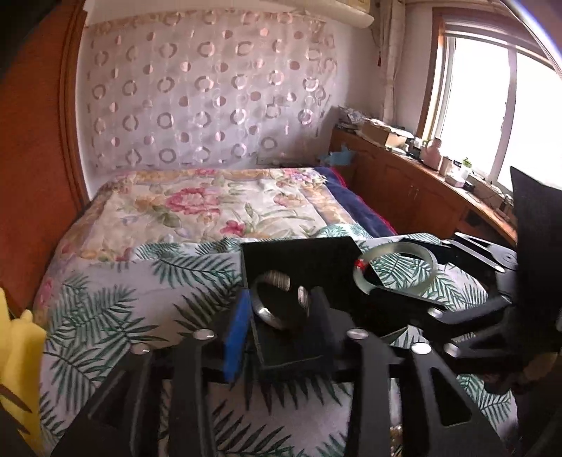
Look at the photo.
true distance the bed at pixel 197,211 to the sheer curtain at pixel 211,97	1.22 m
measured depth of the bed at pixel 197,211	0.85 m
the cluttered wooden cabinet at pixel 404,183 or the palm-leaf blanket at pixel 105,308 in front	the palm-leaf blanket
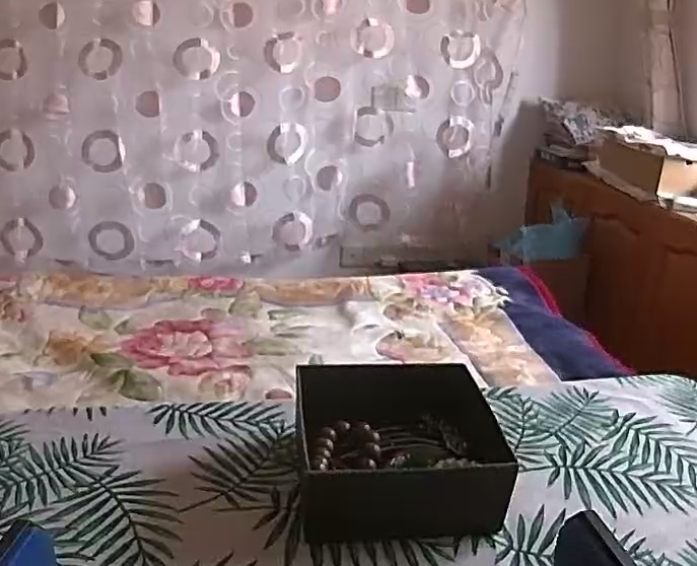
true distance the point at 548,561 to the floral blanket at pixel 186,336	1.03 m
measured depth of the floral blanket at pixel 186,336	1.26 m
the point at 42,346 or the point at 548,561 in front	the point at 548,561
